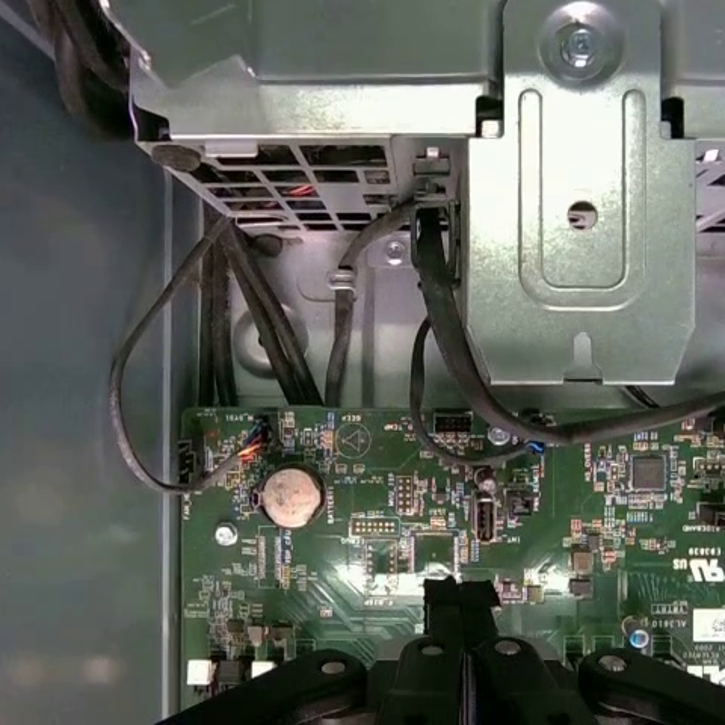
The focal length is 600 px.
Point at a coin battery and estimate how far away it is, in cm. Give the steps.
Location: (293, 494)
Endpoints: (270, 517), (313, 475)
Size in the image = sqrt((313 - 270)^2 + (517 - 475)^2) = 60 px
Actual size ≈ 2.0 cm
Distance = focal length * actual size / size in the image = 600 * 2.0 / 60 = 20.0 cm
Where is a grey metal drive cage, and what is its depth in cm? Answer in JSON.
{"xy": [588, 197], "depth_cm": 12.5}
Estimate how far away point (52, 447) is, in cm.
14.1
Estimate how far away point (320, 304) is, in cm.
22.6
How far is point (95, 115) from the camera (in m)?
0.145
